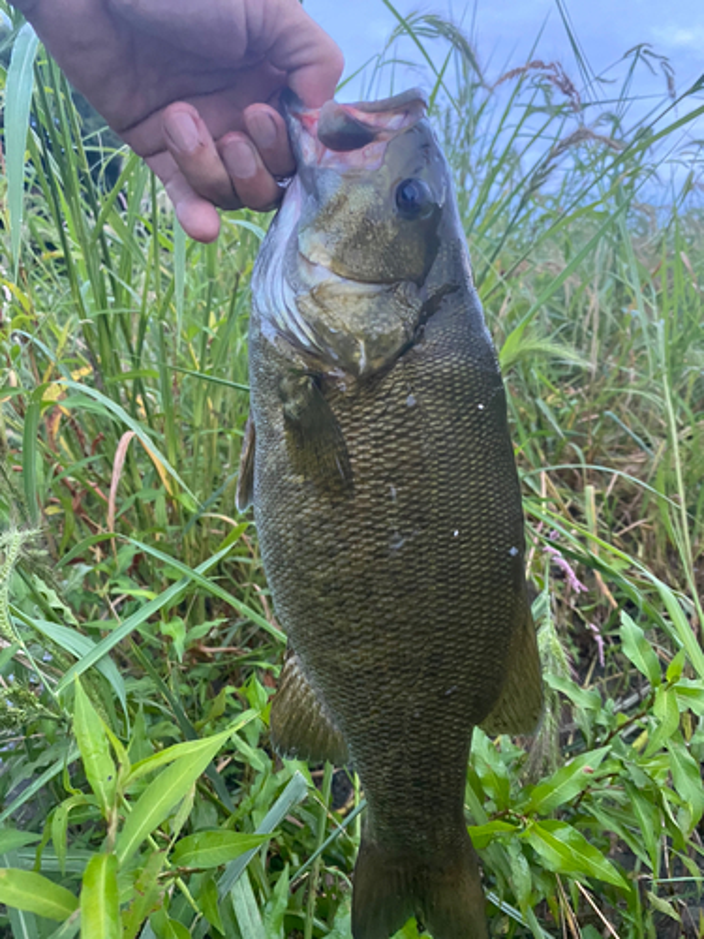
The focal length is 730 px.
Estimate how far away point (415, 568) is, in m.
0.35
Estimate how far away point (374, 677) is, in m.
0.35
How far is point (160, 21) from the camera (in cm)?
38.8
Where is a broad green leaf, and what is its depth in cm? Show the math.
Location: (17, 128)
Edges: (15, 280), (27, 23)
Apparent size = sqrt((27 - 15)**2 + (280 - 23)**2) = 257 px
True size ~ 13.0 cm
Distance = focal length * true size / apparent size = 730 * 13.0 / 257 = 36.9 cm
